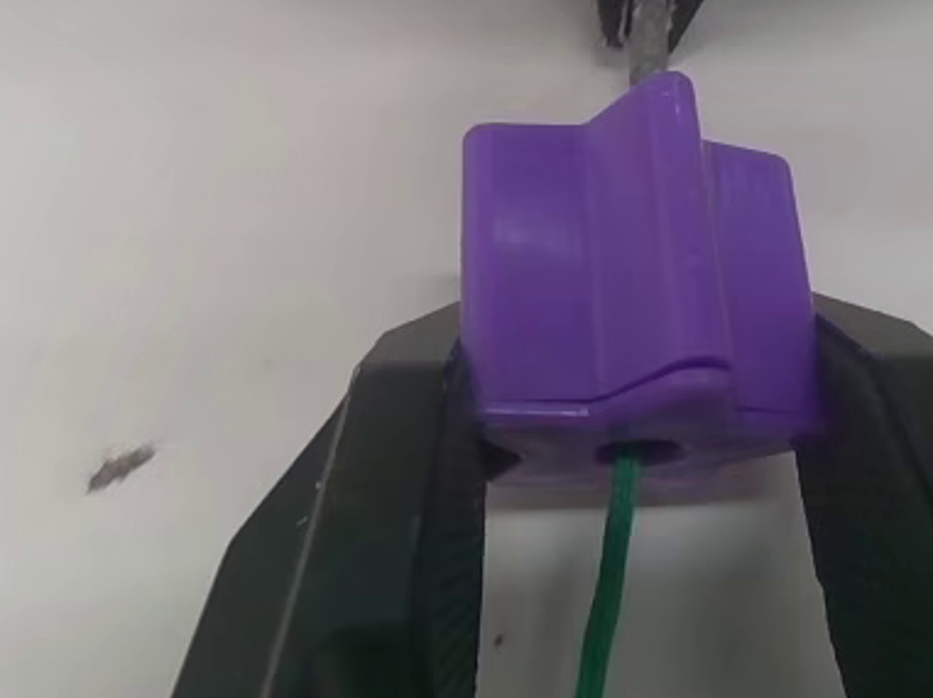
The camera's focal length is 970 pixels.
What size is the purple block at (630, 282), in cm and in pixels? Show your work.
Physical size ≈ 3.5 cm
Opposite edges: (602, 114), (664, 476)
Size in the image = √((664 − 602)² + (476 − 114)²) = 367 px
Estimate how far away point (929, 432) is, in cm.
6.8
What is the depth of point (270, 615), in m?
0.06
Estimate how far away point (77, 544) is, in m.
0.10
